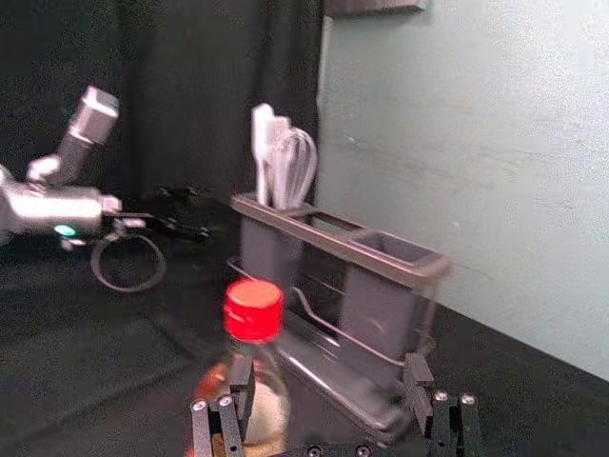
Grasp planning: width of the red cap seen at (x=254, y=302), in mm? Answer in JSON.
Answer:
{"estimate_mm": 30}
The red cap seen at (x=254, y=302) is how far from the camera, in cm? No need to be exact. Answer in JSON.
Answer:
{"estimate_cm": 19}
